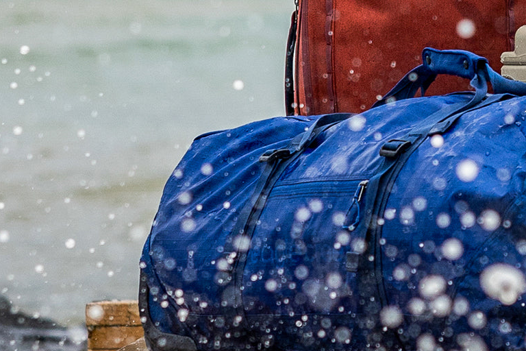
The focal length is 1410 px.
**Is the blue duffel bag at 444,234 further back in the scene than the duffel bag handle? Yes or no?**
No

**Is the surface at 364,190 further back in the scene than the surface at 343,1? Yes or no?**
No

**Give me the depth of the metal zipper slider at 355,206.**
Approx. 1.62 metres

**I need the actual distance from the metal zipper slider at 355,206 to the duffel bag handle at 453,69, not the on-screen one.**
Approx. 0.32 metres

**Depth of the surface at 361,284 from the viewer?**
Approx. 1.61 metres

